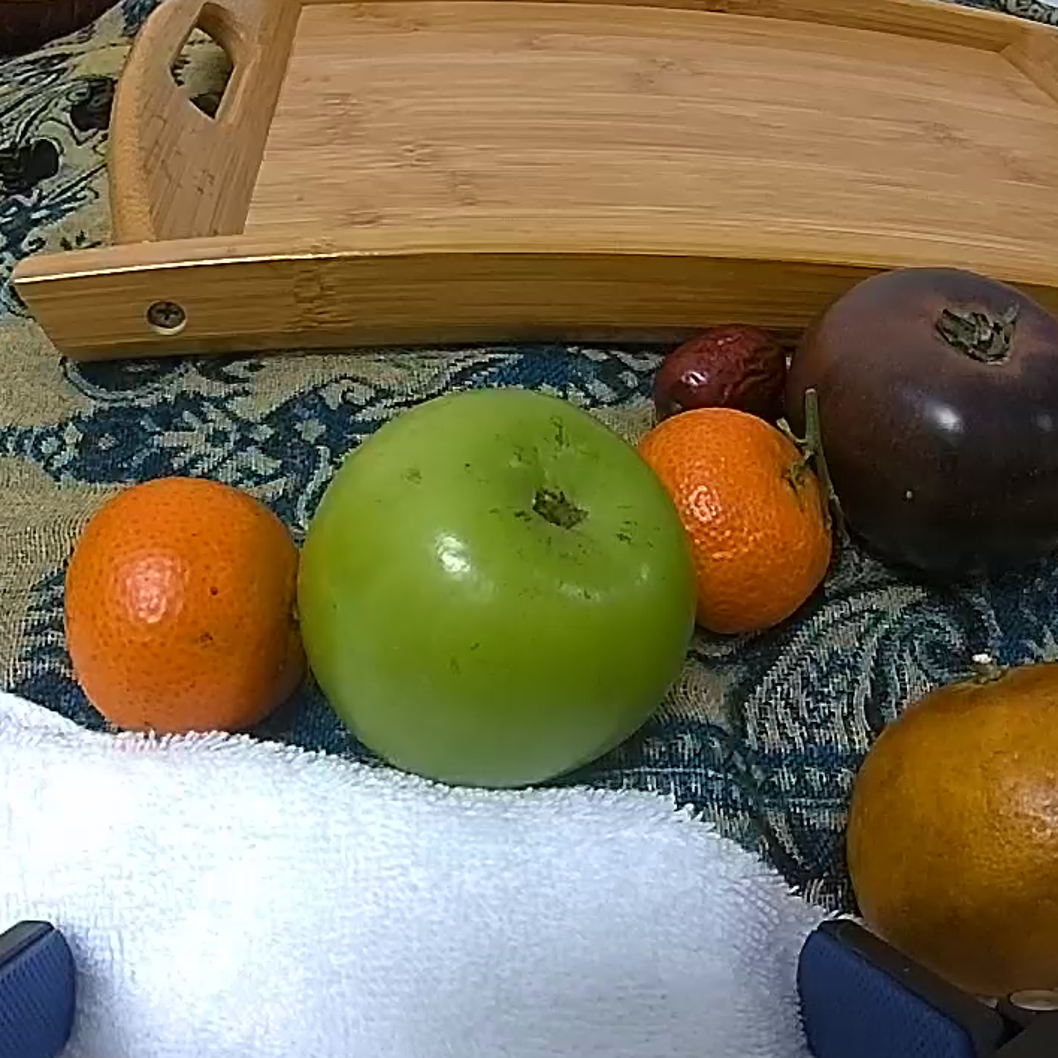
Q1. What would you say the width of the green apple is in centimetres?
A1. 6

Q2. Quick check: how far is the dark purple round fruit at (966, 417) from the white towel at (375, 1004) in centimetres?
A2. 14

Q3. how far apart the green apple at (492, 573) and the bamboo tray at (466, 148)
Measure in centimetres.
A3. 20

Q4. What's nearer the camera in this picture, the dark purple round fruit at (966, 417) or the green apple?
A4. green apple

